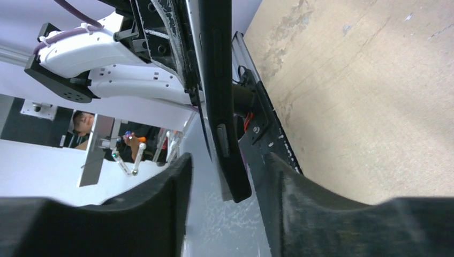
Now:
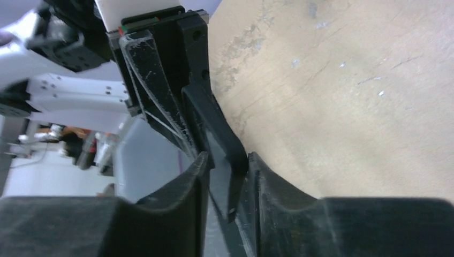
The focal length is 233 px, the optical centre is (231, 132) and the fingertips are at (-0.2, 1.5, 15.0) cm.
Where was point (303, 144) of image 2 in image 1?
[356, 122]
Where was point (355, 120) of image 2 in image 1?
[426, 84]
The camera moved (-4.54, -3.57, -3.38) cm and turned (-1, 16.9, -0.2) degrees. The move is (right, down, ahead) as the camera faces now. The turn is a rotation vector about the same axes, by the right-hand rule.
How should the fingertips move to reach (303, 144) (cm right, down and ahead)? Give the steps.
Match in image 1: (356, 122)
Lens distortion: small
With the camera's turn undone = (356, 122) rotated by (1, -16.9, 0.2) degrees = (278, 119)
Shift in x = 278 - 303 = -25 px
Pixels from centre = 278 - 231 = 47 px
Depth = (focal length × move right - pixels from centre × move ahead) / shift = (233 × (-4.54) - 47 × (-3.38)) / (-25) = (-1057.82 - (-158.86)) / (-25) = -898.96 / (-25) = 36.0 cm
Right of the camera = (x - centre x) × depth / focal length = (303 - 231) × 36.0 / 233 = 11.1 cm
Down from the camera = (y - centre y) × depth / focal length = (144 - 132) × 36.0 / 233 = 1.9 cm
Offset = (right, down, depth) - fingertips = (11.1, 1.9, 36.0) - (-0.2, 1.5, 15.0) = (11.3, 0.4, 21.0) cm
Would the fingertips close on that exact spot? no
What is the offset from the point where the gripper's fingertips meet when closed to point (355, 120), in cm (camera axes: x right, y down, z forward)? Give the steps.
Match in image 1: (426, 84)
Lens distortion: small
With the camera's turn undone = (426, 84) rotated by (1, -16.9, 0.2) degrees = (331, 89)
Shift in y = 89 - 120 = -31 px
Pixels from centre = 89 - 132 = -43 px
Depth = (focal length × move down - pixels from centre × move ahead) / shift = (233 × (-3.57) - (-43) × (-3.38)) / (-31) = (-831.81 - 145.34) / (-31) = -977.15 / (-31) = 31.5 cm
Right of the camera ≈ 16.9 cm
Down from the camera ≈ -1.7 cm
Offset = (right, down, depth) - fingertips = (16.9, -1.7, 31.5) - (-0.2, 1.5, 15.0) = (17.1, -3.2, 16.5) cm
Would the fingertips close on that exact spot? no
